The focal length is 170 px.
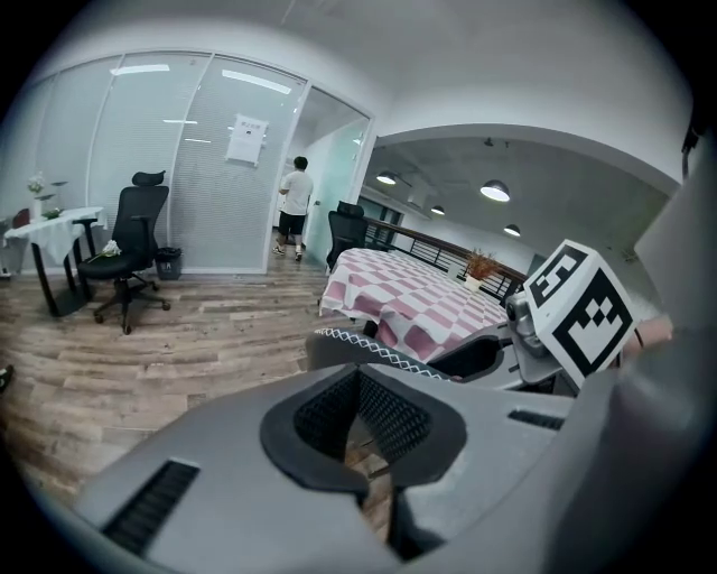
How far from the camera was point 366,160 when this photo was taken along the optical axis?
199.6 cm

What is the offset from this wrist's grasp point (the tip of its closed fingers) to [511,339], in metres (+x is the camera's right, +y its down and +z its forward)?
(0.133, -0.002, 0.009)

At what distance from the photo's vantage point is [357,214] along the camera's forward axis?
195.5 centimetres

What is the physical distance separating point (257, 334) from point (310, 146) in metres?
4.216

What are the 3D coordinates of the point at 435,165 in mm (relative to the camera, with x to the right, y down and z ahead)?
(2366, -3596, 4244)

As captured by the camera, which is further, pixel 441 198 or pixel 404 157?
pixel 441 198

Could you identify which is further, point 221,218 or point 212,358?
point 221,218

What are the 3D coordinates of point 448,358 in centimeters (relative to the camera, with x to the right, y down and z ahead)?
(10.5, 8.6, 17.2)

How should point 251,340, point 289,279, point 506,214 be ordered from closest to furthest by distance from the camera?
point 251,340 < point 289,279 < point 506,214

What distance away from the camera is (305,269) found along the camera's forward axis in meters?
2.504

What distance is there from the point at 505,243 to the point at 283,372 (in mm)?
6867

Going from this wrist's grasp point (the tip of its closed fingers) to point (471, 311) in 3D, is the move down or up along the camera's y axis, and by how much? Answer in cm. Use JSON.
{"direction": "down", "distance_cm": 5.5}

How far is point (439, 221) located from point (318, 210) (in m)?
5.528

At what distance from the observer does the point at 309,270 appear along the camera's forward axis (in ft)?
8.233

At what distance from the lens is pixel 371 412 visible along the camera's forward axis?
0.086m

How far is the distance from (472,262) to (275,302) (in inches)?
64.60

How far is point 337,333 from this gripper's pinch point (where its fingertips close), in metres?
0.079

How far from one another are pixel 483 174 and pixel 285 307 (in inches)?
221.46

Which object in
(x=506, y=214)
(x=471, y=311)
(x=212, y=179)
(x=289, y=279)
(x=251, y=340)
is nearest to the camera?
(x=471, y=311)

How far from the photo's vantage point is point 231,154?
3.850 ft

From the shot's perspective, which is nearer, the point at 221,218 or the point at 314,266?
the point at 221,218

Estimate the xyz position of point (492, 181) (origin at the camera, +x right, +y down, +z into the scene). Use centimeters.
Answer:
(228.8, -174.1, 214.3)

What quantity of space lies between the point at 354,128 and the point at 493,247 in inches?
225.01

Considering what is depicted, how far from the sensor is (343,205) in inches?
72.32

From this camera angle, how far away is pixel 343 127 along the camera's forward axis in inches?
86.08

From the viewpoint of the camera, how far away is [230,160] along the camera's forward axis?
1.204 metres

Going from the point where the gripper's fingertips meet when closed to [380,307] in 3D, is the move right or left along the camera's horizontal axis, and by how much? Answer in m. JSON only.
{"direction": "right", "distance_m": 0.055}
